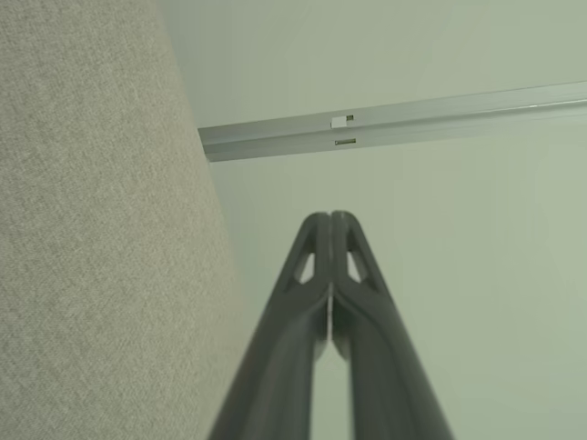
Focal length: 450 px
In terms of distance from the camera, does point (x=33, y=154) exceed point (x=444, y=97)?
Nope
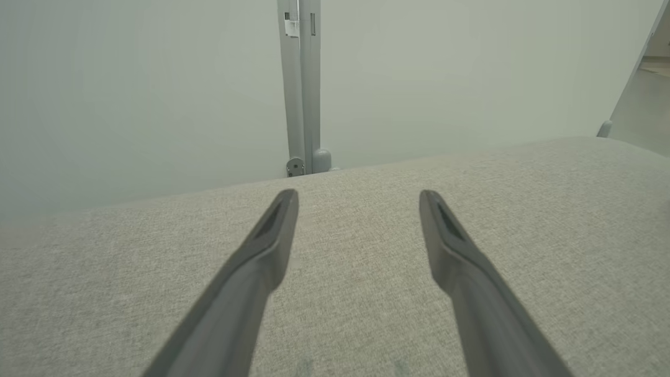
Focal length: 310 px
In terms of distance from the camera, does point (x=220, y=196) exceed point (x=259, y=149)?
Nope
